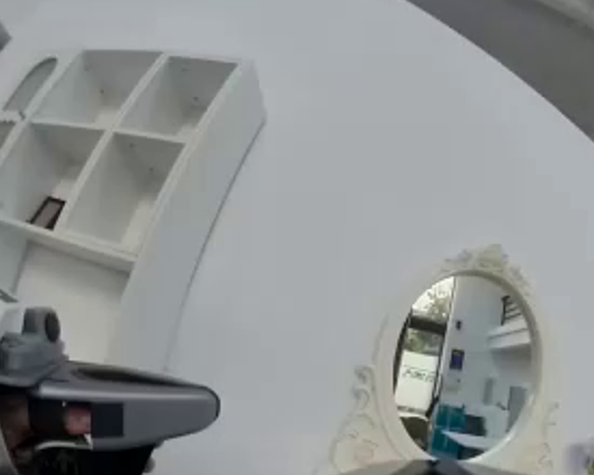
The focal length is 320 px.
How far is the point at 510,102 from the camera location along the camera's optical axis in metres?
1.159

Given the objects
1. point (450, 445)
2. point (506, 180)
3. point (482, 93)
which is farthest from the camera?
point (482, 93)

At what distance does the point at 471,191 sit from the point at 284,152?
0.643m

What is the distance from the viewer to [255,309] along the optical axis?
946mm

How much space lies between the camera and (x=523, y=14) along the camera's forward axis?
128.72 inches

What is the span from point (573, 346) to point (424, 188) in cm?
73.4

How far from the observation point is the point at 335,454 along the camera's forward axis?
0.744m

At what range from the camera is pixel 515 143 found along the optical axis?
1.069m

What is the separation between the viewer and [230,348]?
91.7cm

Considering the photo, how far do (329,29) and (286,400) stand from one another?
1.446 meters

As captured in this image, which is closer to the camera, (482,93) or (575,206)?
(575,206)

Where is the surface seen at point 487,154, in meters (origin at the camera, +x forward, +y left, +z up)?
(1.054, -0.661, 0.334)

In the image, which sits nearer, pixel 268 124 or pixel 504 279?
pixel 504 279

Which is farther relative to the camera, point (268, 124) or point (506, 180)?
point (268, 124)

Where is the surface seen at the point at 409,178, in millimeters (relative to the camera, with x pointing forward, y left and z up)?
(1041, -354, 205)

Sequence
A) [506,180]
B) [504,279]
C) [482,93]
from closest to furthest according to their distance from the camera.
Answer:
[504,279] < [506,180] < [482,93]

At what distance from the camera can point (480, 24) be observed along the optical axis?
3.666 metres

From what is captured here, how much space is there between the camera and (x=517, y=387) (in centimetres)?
75.0

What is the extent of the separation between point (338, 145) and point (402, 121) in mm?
258

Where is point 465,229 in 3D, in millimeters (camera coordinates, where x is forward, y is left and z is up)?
(941, -519, 38)

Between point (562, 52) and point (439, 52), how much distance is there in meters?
3.909

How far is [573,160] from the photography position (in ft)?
3.355

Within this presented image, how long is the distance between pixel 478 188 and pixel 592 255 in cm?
51.8
